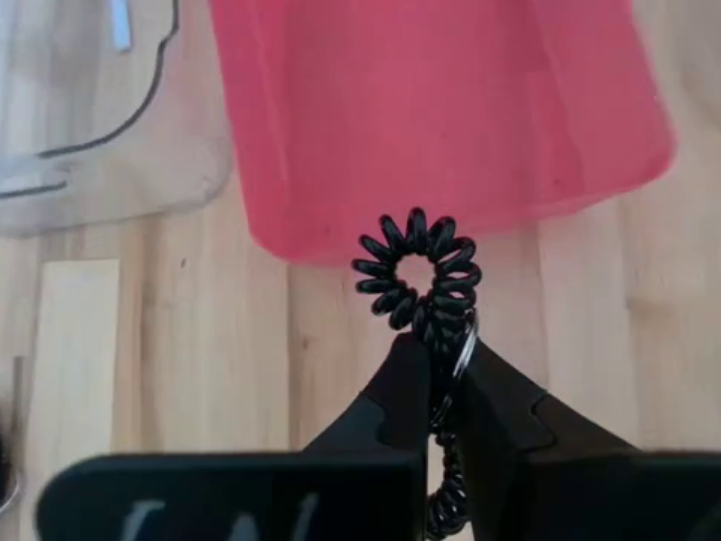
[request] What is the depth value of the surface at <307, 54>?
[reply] 28.9 cm
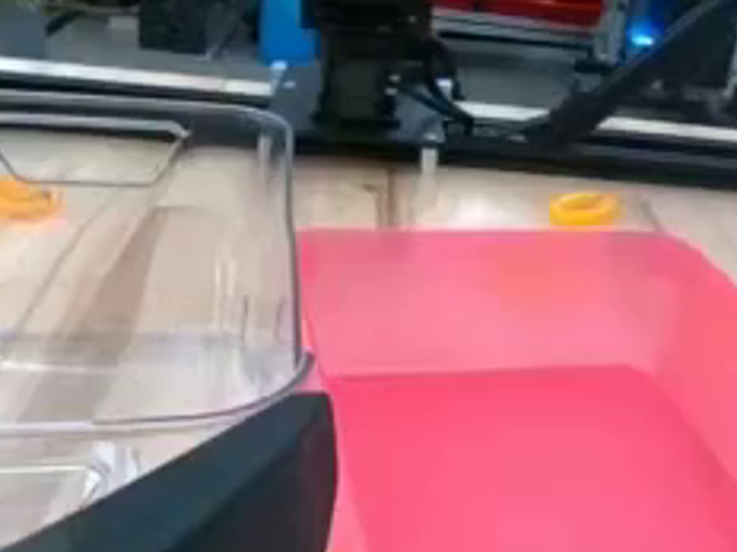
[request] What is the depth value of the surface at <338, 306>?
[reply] 46.5 cm
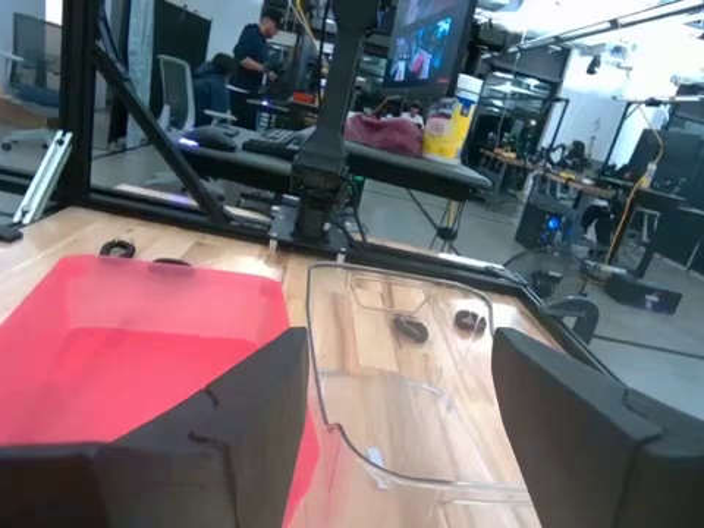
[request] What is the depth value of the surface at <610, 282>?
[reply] 398.3 cm
